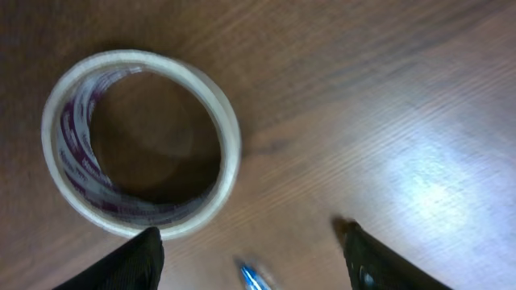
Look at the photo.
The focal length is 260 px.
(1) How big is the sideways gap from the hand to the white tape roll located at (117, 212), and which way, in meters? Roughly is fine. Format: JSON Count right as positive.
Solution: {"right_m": -0.07}
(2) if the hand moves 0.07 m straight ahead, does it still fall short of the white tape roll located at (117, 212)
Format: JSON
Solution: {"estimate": false}
